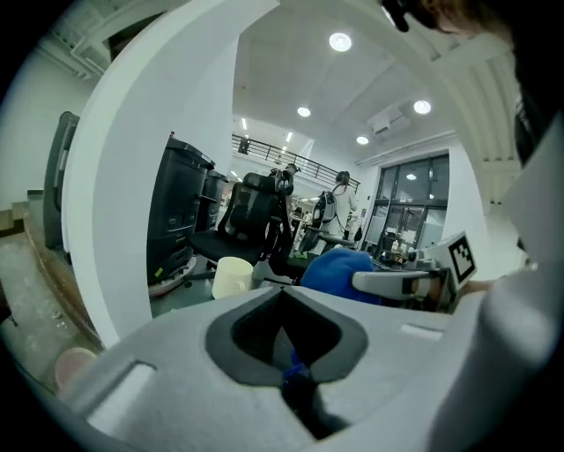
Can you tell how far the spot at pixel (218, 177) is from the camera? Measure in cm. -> 144.4 centimetres
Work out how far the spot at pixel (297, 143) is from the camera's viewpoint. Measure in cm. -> 604.7 centimetres
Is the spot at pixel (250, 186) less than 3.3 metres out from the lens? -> yes
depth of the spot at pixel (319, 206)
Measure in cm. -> 161.5 centimetres
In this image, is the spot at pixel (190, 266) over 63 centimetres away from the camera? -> yes
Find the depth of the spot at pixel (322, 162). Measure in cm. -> 617.5 centimetres
